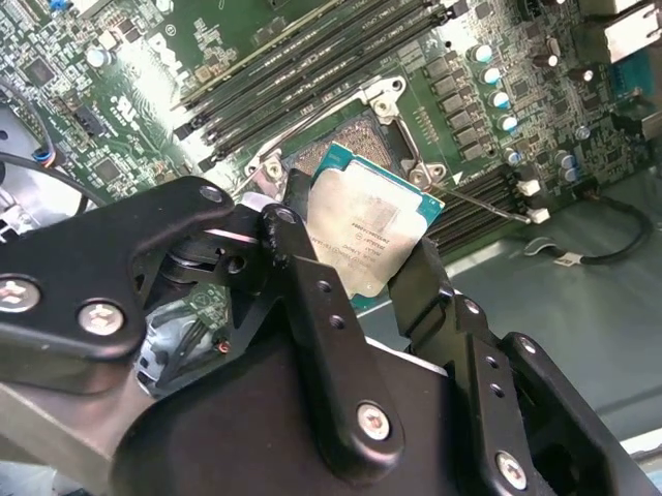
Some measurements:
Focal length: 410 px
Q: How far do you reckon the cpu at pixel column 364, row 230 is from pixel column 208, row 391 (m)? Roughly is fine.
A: Approximately 0.09 m.
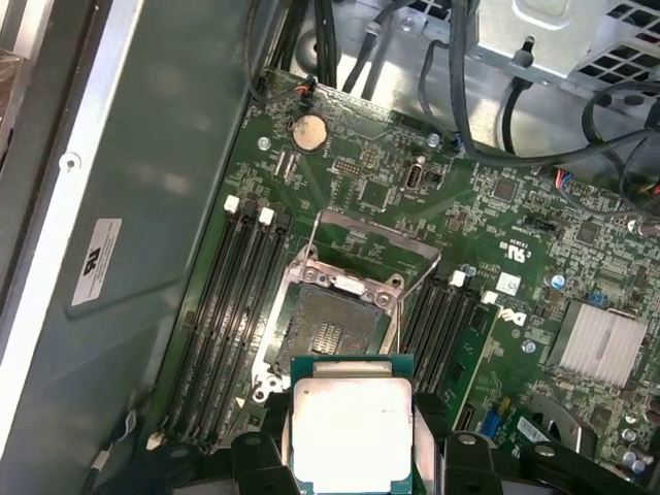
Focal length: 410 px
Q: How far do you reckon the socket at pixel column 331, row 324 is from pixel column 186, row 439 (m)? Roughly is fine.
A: Approximately 0.12 m.
